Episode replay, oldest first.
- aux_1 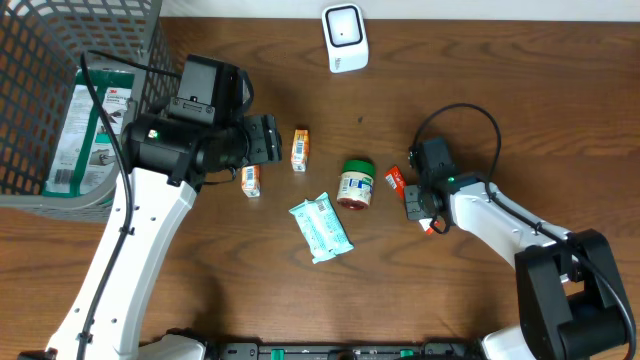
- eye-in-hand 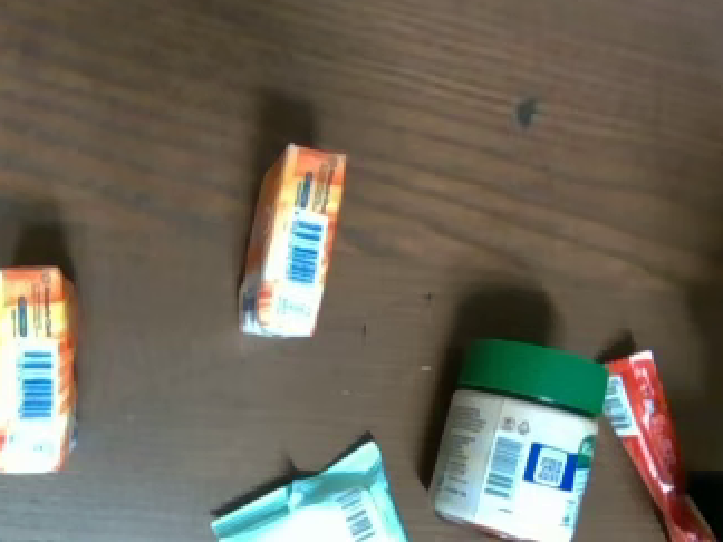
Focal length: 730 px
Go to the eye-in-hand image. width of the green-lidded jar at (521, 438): 0.064 metres.
